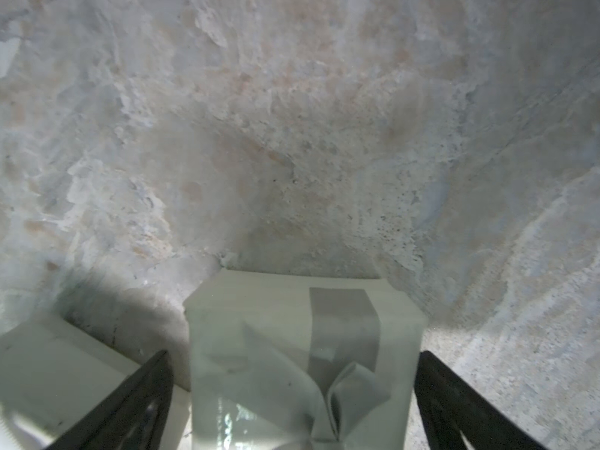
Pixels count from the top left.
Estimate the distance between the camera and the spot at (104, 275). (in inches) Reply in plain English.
Looking through the camera, the spot at (104, 275) is about 4.3 inches away.
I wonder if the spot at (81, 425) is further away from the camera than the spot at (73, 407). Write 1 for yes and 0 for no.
0
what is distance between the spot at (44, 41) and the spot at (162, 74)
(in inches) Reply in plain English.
Measured point to point, the spot at (44, 41) and the spot at (162, 74) are 1.8 inches apart.
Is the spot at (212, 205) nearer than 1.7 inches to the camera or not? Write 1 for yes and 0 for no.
0
